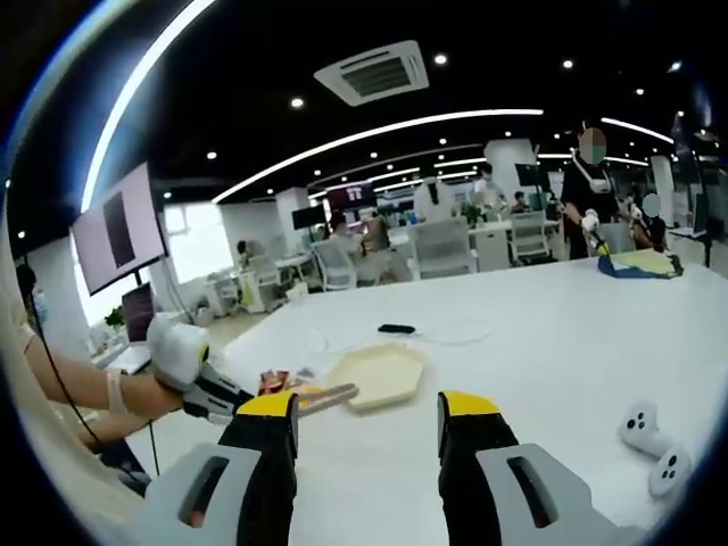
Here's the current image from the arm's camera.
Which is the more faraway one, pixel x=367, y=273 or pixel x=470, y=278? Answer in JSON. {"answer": "pixel x=367, y=273"}
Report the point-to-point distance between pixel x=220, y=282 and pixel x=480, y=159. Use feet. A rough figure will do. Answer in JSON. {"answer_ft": 20}
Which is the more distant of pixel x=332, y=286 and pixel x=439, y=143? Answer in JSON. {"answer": "pixel x=439, y=143"}
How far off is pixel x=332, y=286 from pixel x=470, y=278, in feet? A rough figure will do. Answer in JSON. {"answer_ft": 5}
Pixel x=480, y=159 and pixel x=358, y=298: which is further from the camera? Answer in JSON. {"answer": "pixel x=480, y=159"}
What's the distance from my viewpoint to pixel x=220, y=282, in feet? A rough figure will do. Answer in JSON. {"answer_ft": 14}
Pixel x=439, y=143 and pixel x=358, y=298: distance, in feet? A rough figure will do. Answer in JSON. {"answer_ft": 16}
